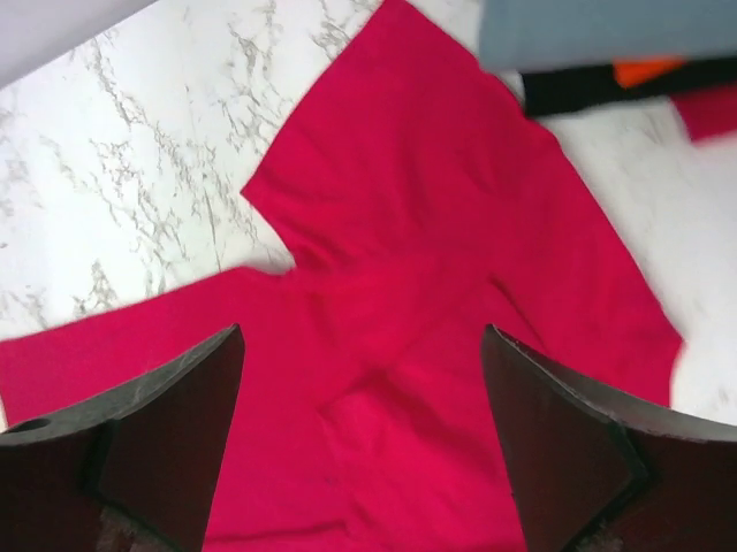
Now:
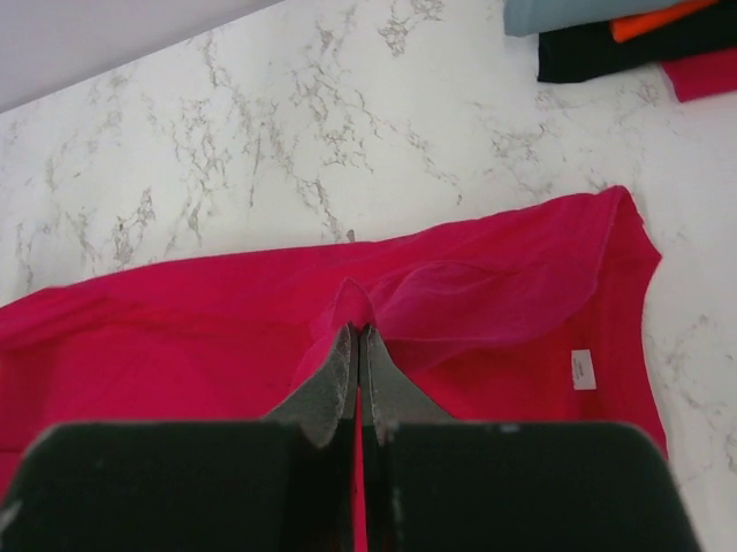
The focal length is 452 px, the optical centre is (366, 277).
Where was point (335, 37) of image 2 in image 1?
[260, 48]
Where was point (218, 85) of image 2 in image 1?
[132, 122]
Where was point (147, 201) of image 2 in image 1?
[102, 278]
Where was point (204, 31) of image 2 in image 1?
[85, 40]
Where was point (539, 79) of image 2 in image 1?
[526, 112]
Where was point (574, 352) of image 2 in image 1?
hidden
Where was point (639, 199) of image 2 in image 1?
[653, 265]
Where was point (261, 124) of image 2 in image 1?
[203, 177]
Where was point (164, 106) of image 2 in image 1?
[74, 152]
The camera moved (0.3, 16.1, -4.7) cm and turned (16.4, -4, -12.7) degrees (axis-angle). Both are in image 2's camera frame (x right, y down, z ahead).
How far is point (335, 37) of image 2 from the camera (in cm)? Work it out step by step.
In image 1: (260, 48)
Lens distortion: small
Without the rotation = (260, 48) rotated by (-16.4, 4, 12.7) degrees = (335, 182)
Disparity in y = 182 − 37 = 145 px
Pixels from centre = 182 − 277 = -95 px
Depth = (focal length × move down − pixels from centre × move ahead) / disparity = (452 × 16.1 − (-95) × (-4.7)) / 145 = (7277.2 − 446.5) / 145 = 6830.7 / 145 = 47.1 cm
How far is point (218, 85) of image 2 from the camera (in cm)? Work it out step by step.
In image 1: (132, 122)
Lens distortion: small
Without the rotation = (132, 122) rotated by (-16.4, 4, 12.7) degrees = (206, 219)
Disparity in y = 219 − 85 = 134 px
Pixels from centre = 219 − 277 = -58 px
Depth = (focal length × move down − pixels from centre × move ahead) / disparity = (452 × 16.1 − (-58) × (-4.7)) / 134 = (7277.2 − 272.6) / 134 = 7004.6 / 134 = 52.3 cm
